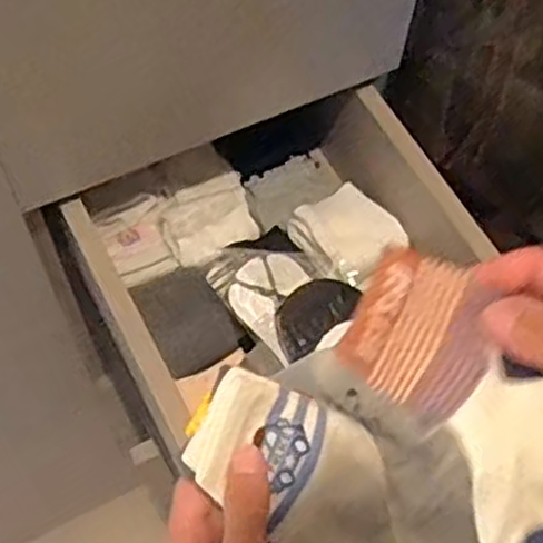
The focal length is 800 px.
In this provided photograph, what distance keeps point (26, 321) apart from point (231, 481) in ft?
2.143

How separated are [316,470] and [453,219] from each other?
33.7cm

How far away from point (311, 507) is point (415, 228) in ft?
1.318

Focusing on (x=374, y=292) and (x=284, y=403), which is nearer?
(x=374, y=292)

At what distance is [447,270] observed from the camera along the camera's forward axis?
1.187ft

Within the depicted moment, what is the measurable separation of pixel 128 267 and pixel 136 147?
182 millimetres

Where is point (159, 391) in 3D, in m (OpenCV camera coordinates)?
(-0.085, 0.091, 0.611)

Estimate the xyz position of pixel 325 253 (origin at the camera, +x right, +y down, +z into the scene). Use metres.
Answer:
(0.051, -0.017, 0.759)

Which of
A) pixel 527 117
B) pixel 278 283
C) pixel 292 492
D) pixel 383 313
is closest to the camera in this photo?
pixel 383 313

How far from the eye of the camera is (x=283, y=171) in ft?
2.671

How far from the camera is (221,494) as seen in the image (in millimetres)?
391

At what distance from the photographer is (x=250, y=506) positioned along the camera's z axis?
0.383m

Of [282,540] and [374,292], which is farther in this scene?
[282,540]

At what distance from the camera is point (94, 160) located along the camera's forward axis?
2.879 ft

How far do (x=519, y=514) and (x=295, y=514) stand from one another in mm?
121

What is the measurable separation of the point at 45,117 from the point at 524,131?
0.715 meters

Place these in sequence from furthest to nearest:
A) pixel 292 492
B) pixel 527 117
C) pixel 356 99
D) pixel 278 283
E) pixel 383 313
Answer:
pixel 527 117, pixel 356 99, pixel 278 283, pixel 292 492, pixel 383 313

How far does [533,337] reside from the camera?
35.5cm

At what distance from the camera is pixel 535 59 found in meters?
1.072

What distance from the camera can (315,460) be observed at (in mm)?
423

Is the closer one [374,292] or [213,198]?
[374,292]

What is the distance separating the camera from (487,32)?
1.031 meters

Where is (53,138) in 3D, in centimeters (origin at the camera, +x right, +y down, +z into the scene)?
(-23.0, -14.0, 85.3)
